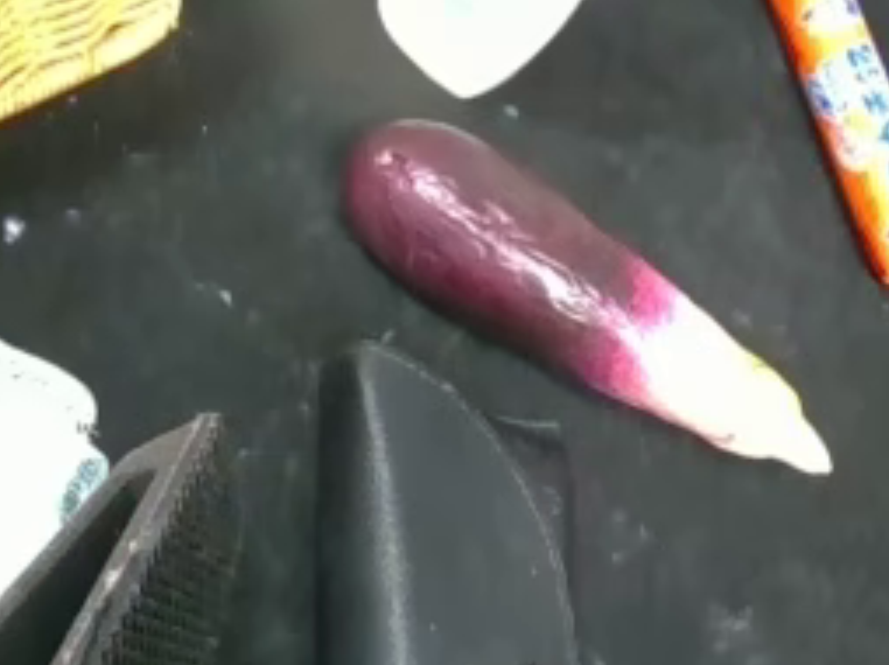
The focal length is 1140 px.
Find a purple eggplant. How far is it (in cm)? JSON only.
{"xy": [470, 232], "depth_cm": 31.4}
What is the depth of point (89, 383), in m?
0.29
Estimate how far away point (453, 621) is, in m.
0.27
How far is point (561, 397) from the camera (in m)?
0.34
